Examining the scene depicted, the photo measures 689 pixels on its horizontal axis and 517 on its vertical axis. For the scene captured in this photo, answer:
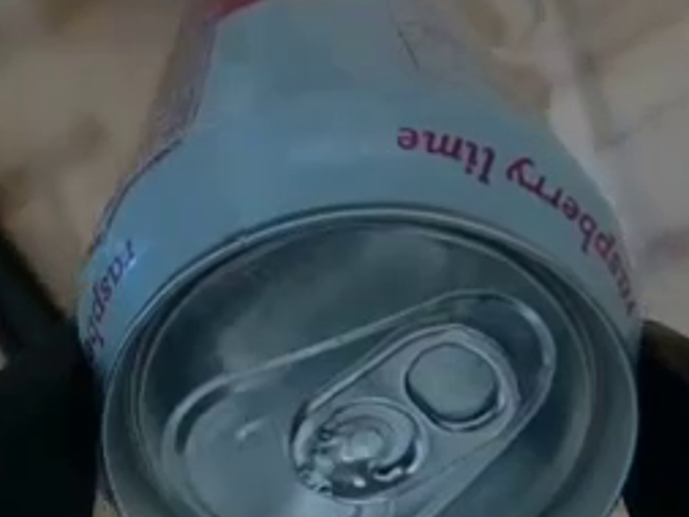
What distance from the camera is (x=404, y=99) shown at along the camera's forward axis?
0.287 feet

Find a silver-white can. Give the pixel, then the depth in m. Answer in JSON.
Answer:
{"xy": [369, 357], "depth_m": 0.086}

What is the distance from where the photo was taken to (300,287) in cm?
8.3

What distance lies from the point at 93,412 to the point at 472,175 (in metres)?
0.05

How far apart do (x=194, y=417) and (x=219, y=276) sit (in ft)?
0.05

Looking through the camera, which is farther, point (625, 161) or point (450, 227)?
point (625, 161)

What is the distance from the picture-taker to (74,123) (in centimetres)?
31.5

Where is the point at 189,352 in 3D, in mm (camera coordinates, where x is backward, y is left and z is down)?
(-84, 15, 9)

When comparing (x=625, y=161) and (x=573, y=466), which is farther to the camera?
(x=625, y=161)

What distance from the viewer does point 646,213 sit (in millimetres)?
306

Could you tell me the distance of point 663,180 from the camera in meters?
0.30

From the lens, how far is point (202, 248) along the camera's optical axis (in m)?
0.08

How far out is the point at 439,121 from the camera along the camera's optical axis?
0.282 ft

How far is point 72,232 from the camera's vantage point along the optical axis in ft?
1.06

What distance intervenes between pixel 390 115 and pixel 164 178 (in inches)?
0.94

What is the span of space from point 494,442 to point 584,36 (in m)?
0.23

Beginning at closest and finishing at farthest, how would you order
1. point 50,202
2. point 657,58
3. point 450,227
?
1. point 450,227
2. point 657,58
3. point 50,202

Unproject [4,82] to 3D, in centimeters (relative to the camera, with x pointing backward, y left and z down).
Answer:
(-31.3, 12.6, -6.5)
